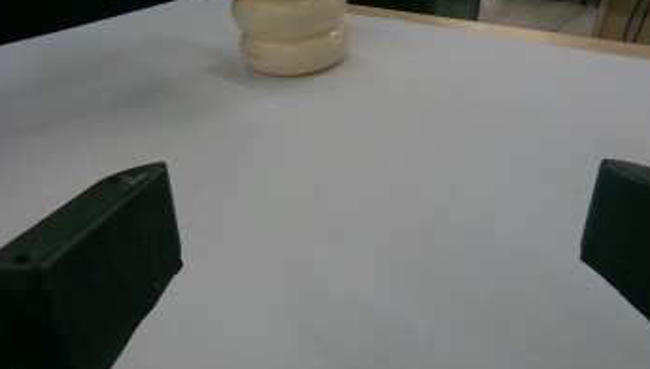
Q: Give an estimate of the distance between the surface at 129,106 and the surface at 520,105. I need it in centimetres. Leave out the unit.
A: 31.3
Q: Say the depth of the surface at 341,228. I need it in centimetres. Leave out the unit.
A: 20.8
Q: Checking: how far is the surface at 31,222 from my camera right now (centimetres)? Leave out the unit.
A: 24.0
